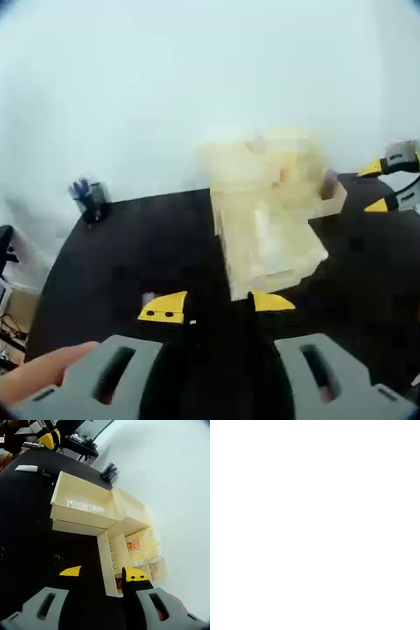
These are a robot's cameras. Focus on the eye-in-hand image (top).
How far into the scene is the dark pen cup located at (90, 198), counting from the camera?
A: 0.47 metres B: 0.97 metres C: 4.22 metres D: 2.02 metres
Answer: A
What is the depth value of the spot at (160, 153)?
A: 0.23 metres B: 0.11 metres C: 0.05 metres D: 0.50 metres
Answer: D
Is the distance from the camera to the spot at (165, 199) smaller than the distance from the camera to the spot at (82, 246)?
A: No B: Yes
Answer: A
